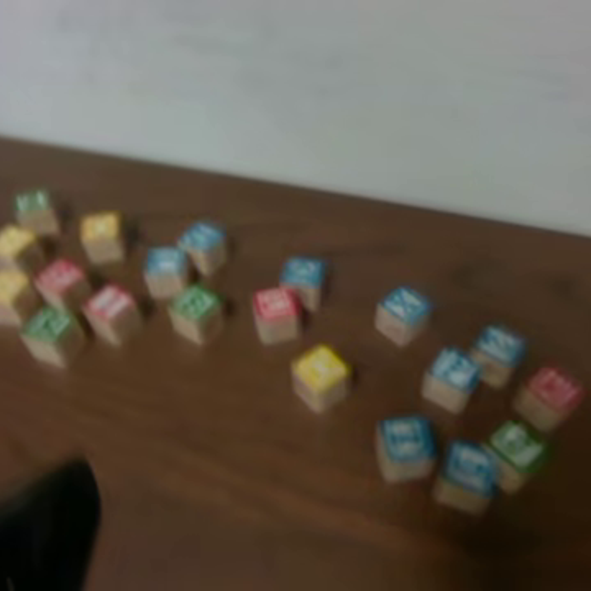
If I push the green block @ (516, 444) from its right side, will it move toward the centre or away from the centre of the photo?
Answer:
toward the centre
Which side of the photo is the green block @ (516, 444) not on, left or right?
Answer:
left
